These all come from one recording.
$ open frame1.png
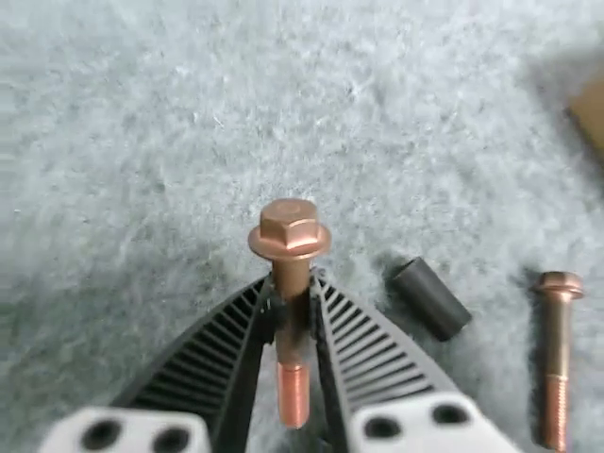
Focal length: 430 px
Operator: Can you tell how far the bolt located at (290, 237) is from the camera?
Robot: 10.3 centimetres.
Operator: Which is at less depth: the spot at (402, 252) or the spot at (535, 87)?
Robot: The spot at (402, 252).
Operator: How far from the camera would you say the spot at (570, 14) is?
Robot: 29.2 centimetres.
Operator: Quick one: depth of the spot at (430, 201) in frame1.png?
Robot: 21.5 centimetres.
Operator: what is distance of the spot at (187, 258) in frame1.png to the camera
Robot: 18.5 centimetres.
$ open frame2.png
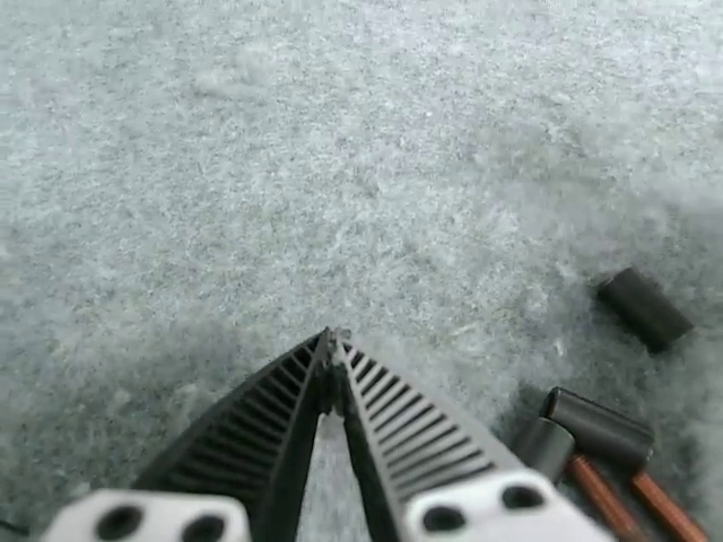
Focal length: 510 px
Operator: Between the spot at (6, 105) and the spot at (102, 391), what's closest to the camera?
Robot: The spot at (102, 391).
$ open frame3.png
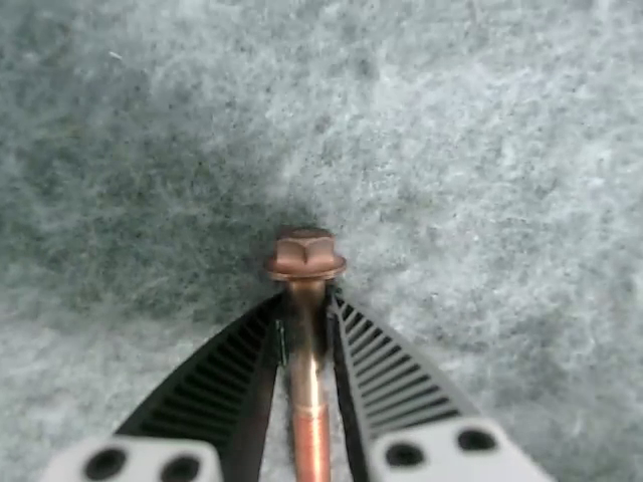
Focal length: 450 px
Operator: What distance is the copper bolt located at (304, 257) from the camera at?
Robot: 10.8 centimetres.
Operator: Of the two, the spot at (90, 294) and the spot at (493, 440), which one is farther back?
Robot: The spot at (90, 294).
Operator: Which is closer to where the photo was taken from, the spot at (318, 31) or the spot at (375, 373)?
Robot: The spot at (375, 373).
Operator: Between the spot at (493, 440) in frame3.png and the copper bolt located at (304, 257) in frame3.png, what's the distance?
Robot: 5.5 centimetres.
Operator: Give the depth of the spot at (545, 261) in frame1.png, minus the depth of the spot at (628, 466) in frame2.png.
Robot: 4.6 centimetres.
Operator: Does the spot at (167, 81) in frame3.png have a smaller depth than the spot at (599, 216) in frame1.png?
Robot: Yep.
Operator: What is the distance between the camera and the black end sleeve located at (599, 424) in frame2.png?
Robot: 16.8 centimetres.
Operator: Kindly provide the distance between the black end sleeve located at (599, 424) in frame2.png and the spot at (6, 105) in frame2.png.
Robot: 30.1 centimetres.
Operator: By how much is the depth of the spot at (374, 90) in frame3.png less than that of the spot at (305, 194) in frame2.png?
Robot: 11.6 centimetres.
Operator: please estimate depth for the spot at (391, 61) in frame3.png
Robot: 11.7 centimetres.
